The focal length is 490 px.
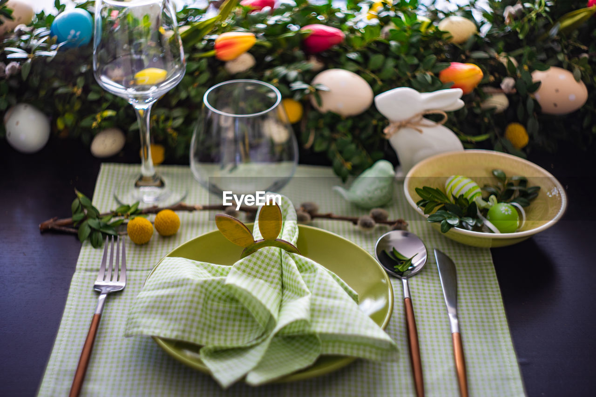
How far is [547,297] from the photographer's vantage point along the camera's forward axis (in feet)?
1.82

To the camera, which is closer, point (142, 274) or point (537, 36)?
point (142, 274)

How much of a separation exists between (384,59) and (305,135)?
0.17 m

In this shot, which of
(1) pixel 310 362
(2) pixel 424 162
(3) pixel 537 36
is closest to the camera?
(1) pixel 310 362

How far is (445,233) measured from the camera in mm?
569

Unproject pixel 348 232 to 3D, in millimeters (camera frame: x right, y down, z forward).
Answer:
(66, 44, 636)

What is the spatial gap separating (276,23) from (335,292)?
50 centimetres

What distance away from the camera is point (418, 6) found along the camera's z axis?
805mm

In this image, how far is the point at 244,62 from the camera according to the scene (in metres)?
0.74

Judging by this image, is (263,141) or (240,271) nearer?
(240,271)

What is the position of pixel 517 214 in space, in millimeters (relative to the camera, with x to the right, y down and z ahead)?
(266, 19, 589)

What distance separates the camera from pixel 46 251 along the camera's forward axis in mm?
596

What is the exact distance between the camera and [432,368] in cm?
46

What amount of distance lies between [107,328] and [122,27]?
333mm

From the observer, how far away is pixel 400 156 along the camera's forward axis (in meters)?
0.72

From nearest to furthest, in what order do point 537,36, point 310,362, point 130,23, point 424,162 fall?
point 310,362 → point 130,23 → point 424,162 → point 537,36

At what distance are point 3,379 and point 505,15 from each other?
2.72 ft

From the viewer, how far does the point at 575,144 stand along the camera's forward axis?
0.81m

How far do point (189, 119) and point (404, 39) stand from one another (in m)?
0.35

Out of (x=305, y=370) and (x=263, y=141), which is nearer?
(x=305, y=370)

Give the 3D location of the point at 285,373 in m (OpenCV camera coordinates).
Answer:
(-0.01, 0.14, 0.38)

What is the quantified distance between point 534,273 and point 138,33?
0.55m

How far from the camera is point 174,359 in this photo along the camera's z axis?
0.45 metres
